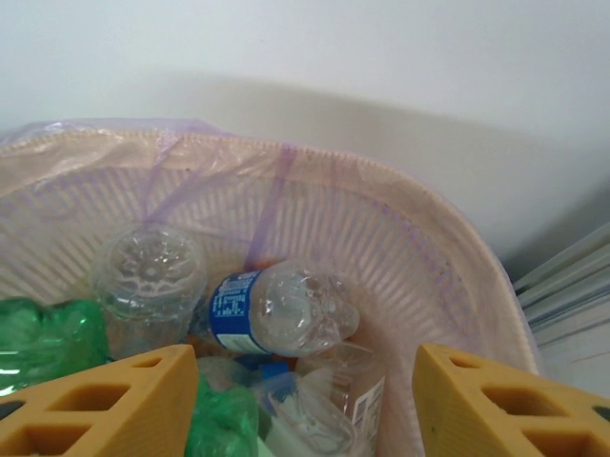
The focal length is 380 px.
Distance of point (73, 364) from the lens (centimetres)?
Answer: 16.8 centimeters
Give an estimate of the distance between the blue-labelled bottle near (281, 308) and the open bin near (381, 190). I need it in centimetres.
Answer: 8.8 centimeters
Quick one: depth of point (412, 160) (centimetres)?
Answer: 42.7 centimeters
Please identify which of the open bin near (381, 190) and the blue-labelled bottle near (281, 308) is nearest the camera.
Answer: The open bin
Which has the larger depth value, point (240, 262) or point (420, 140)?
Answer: Point (420, 140)
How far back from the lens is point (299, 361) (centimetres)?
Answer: 22.4 centimeters
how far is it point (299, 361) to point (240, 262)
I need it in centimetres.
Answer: 8.2 centimeters
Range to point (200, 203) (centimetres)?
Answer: 20.7 centimeters
